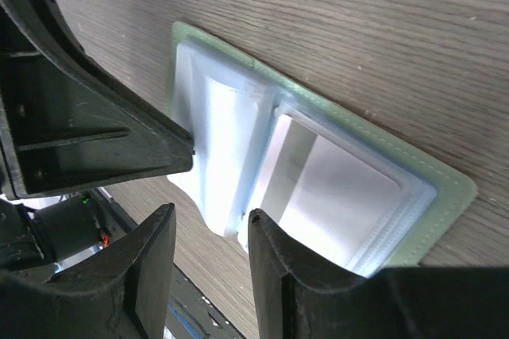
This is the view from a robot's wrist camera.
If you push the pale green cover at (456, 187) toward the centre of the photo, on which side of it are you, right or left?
Right
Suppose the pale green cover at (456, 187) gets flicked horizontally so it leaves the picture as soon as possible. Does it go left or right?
Right
